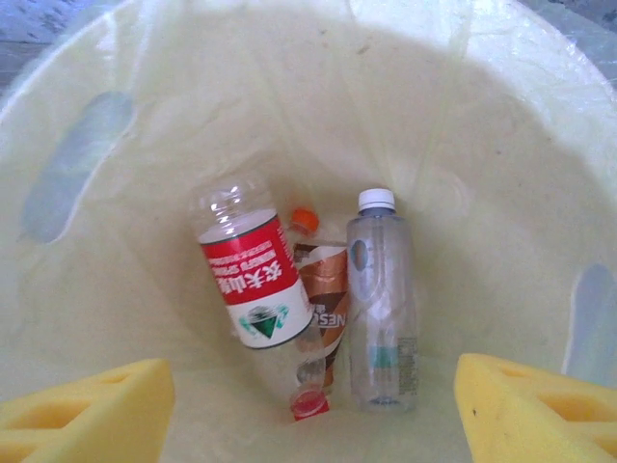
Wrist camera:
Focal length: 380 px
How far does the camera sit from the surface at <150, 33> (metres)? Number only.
0.199
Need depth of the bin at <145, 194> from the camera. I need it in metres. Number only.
0.262
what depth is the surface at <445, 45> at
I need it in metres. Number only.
0.195
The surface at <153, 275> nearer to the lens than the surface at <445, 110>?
Nope
